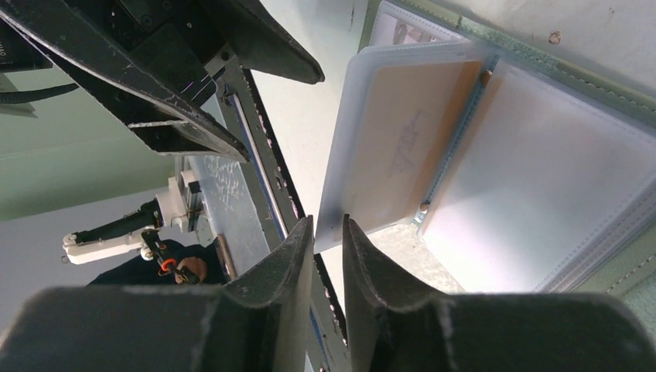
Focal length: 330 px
Q: If I'm looking through this camera, how far away is pixel (469, 284)?
A: 0.167 m
Q: How far is pixel (179, 103) from where the picture was taken?
A: 0.157 m
Q: I'd like the distance from the camera to pixel (363, 170).
A: 0.138 m
Q: Is pixel (72, 183) nearer to the point the photo was taken from than pixel (240, 96)?
A: Nope
Q: What distance is pixel (549, 88) from the camera at?
A: 0.115 m
Q: What is the depth value of pixel (419, 46)?
A: 0.113 m
Q: how far between pixel (419, 46) and pixel (363, 170)
A: 0.051 m
